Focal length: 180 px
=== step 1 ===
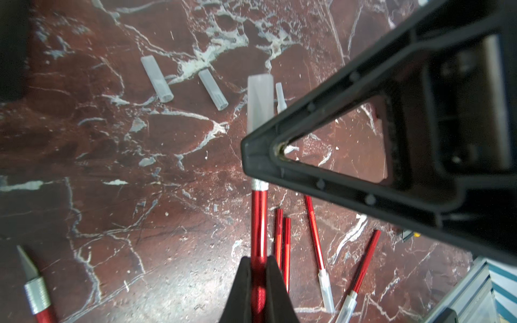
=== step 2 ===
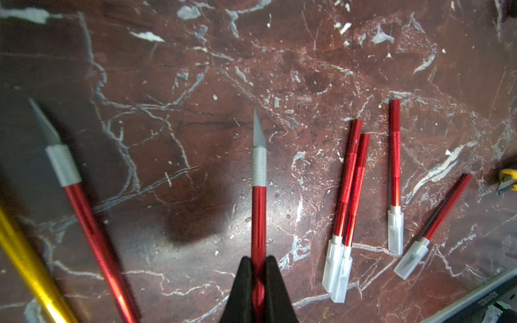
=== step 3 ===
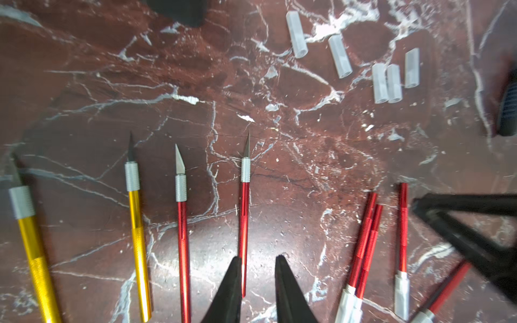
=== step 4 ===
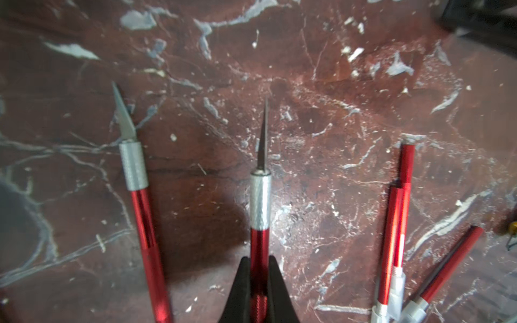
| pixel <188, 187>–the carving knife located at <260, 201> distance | 39 mm |
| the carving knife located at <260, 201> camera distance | 84 mm |
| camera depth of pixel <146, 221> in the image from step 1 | 157 mm |
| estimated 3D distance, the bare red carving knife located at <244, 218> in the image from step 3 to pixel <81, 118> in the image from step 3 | 146 mm |
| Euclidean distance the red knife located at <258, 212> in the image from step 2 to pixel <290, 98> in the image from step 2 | 86 mm |
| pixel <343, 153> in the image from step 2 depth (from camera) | 158 mm |
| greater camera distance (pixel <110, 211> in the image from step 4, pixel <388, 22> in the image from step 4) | Pixel <388, 22> in the image from step 4 |
